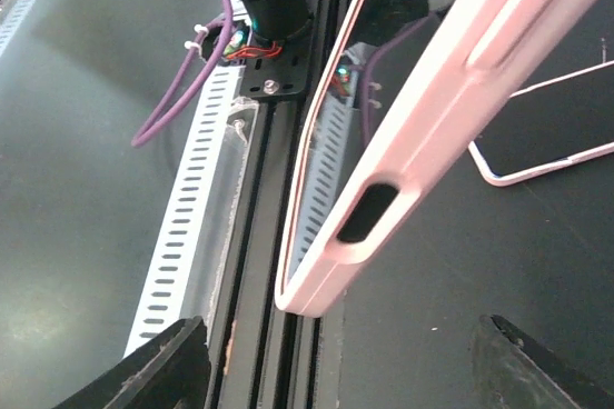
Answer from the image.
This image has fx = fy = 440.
To push the phone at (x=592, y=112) off the farther of the photo's left and right edges, which side of it do I poke, left or right?
right

Should someone who says the phone appears left of the gripper in the wrist camera view be corrected?
yes

